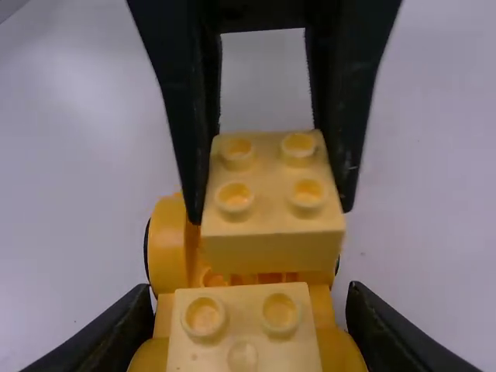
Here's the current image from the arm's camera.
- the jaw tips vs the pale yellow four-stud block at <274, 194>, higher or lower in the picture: Lower
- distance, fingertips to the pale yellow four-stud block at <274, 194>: 4.0cm
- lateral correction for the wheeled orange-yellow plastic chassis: Right: 2.0cm
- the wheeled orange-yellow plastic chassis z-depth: 8.3cm
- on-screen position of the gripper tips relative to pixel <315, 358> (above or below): Above
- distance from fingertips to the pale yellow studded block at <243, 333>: 3.0cm
